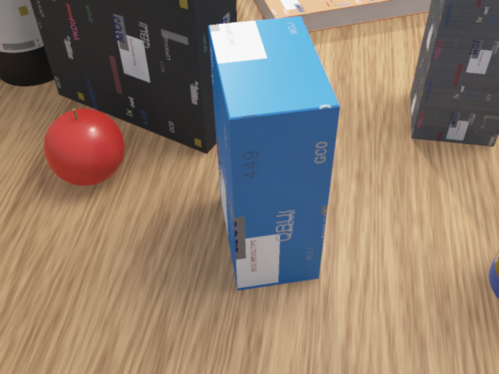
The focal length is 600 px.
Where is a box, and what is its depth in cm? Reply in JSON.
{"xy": [273, 148], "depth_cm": 33.0}
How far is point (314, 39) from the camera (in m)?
0.648
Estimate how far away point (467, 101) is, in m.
0.496
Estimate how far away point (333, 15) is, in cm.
65.3
